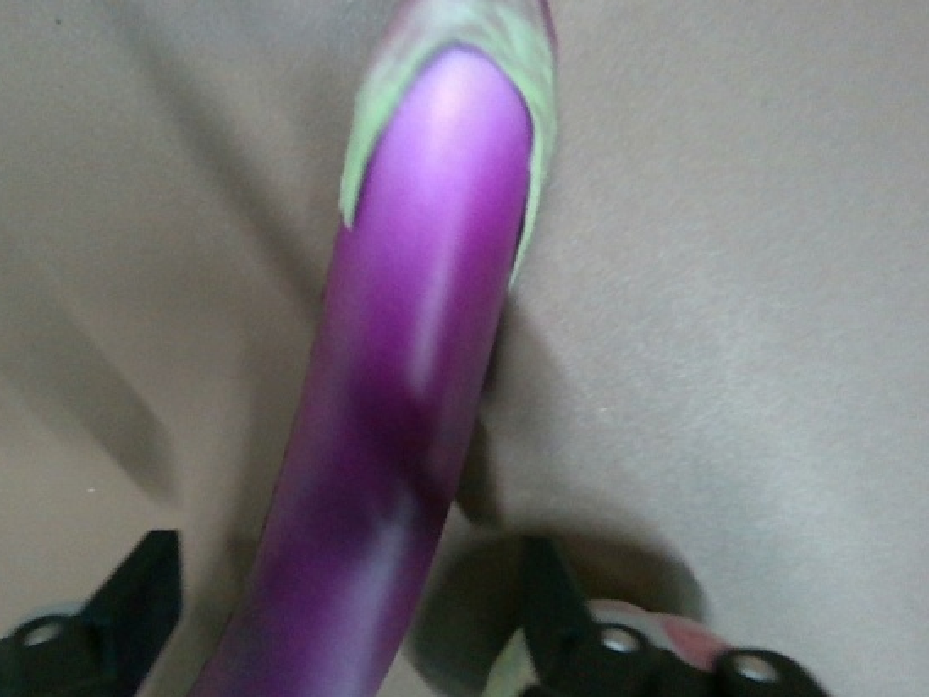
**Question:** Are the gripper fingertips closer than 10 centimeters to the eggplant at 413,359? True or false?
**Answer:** True

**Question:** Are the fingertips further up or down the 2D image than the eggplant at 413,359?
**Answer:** Down

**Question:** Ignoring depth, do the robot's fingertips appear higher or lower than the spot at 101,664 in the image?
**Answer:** Higher

